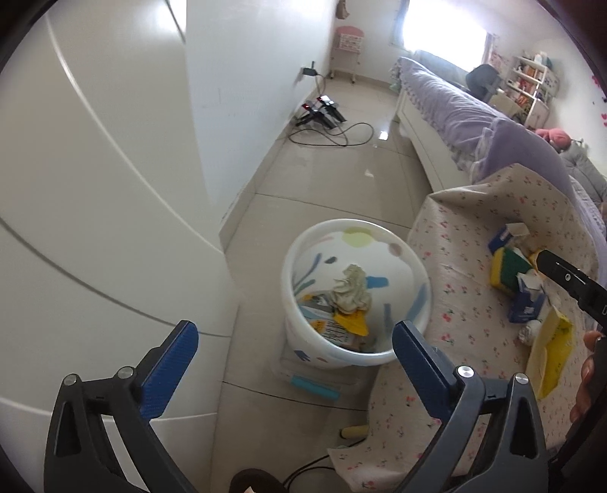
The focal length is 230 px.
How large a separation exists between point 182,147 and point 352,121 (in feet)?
4.555

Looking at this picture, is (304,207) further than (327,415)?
Yes

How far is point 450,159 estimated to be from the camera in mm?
662

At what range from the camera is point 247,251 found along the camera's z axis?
626 mm

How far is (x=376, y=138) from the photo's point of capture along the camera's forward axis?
1158mm

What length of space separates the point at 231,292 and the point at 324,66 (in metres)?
2.218

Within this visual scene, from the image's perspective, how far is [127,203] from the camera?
126 mm

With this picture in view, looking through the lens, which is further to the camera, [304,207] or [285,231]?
[304,207]

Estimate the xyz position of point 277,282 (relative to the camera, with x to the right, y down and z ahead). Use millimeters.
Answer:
(-47, 68, 582)

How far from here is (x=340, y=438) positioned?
37.4 centimetres

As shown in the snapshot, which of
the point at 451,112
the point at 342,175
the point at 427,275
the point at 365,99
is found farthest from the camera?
the point at 365,99

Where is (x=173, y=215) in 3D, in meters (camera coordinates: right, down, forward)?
(-0.114, -0.036, 0.191)

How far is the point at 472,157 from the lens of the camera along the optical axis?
0.424m

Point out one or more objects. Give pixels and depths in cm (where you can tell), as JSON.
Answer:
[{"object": "beige tiled floor", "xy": [323, 182], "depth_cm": 83.7}, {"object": "yellow wrapper", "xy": [353, 322], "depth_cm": 32.6}, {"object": "crumpled off-white paper wad", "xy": [351, 290], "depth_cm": 36.1}, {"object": "lilac cover", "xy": [463, 110], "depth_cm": 49.7}, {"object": "flat yellow bag", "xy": [550, 353]}, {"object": "white wall", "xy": [243, 95], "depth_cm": 46.2}]

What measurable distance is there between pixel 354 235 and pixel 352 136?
3.427 feet

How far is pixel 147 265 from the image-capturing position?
0.531 ft

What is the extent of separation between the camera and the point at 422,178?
0.962 meters

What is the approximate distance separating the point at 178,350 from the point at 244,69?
1.936ft
